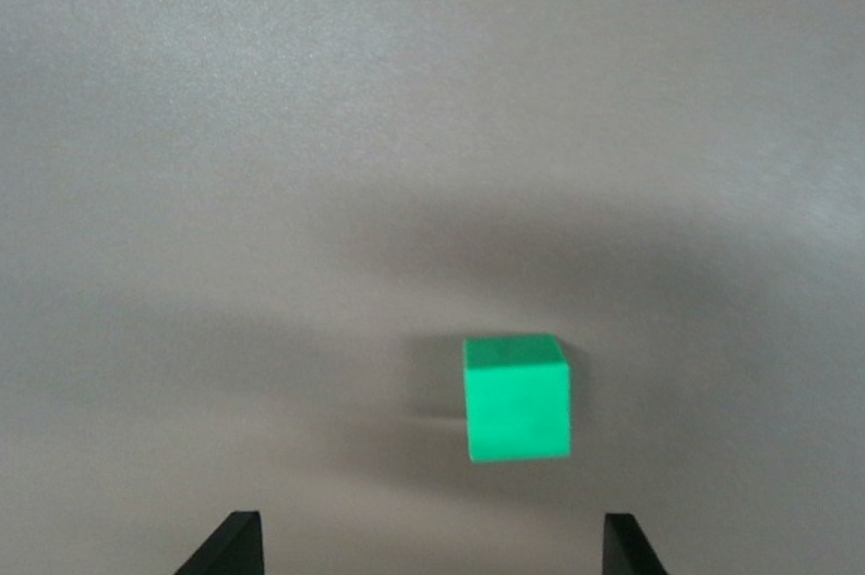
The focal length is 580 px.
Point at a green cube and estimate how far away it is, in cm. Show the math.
Pixel: (517, 373)
Opposite edges: (467, 400), (569, 394)
Span in the image = sqrt((569 - 467)**2 + (400 - 394)**2) = 102 px
Real span ~ 3.3 cm
Distance from the camera = focal length * real span / span in the image = 580 * 3.3 / 102 = 18.8 cm
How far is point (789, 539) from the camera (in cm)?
23.7
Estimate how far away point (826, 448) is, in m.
0.228
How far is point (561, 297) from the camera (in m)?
0.214
